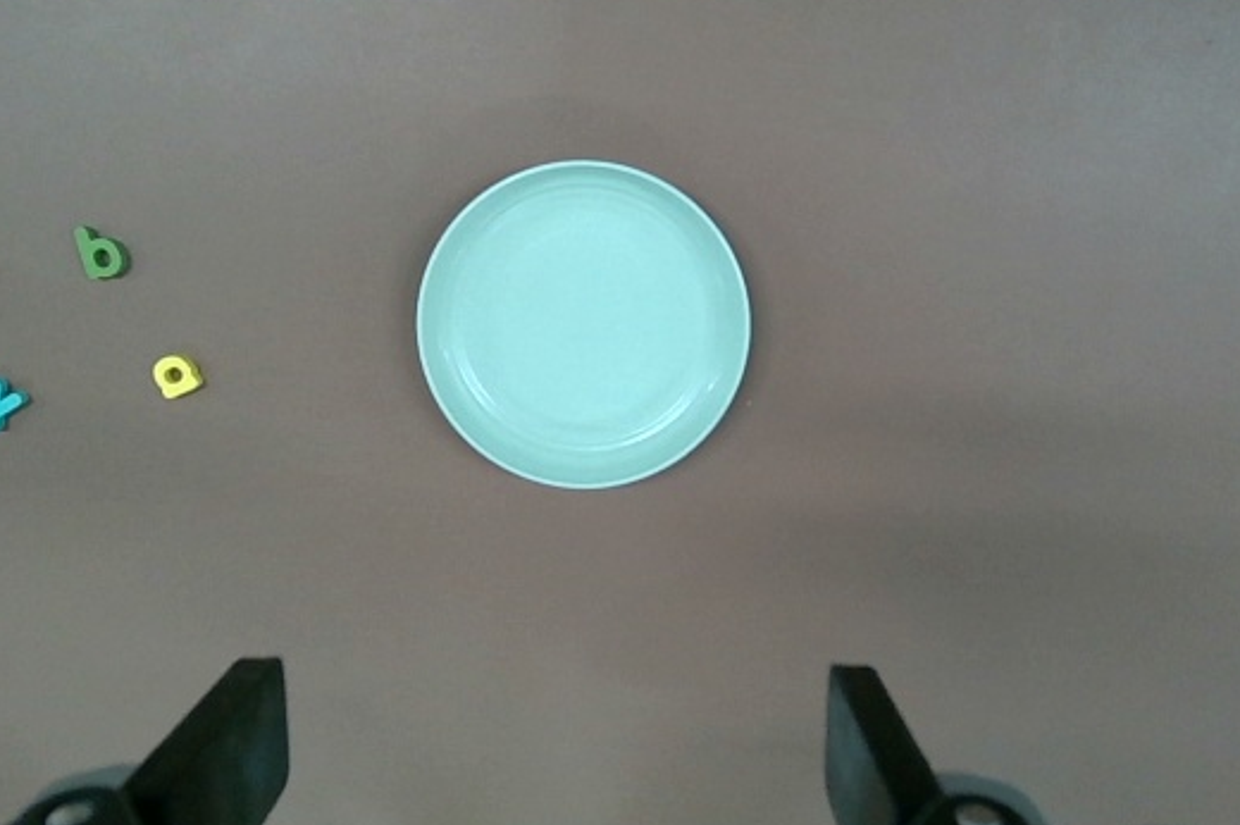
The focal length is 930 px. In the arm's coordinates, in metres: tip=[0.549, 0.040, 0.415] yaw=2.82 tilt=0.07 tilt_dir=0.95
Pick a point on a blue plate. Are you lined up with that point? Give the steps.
Blue plate: pixel (585, 320)
Where the gripper would land: (614, 326)
Error right in the image: about -0.018 m
Error up in the image: about 0.003 m
Image right, in the arm's axes = (cos(yaw), sin(yaw)) = (cos(2.82), sin(2.82)) = (-0.949, 0.316)
Image up, in the arm's axes = (-sin(yaw), cos(yaw)) = (-0.316, -0.949)
Move = error right * image right + error up * image up = -0.018 * (-0.949, 0.316) + 0.003 * (-0.316, -0.949) = (0.016, -0.009) m
Target = tip + move = (0.549, 0.040) + (0.016, -0.009) = (0.565, 0.031) m
Length of the move = sqrt(0.016^2 + (-0.009)^2) = 0.018 m
Lined up (within 0.02 m)? 0.018 < 0.02, so yes
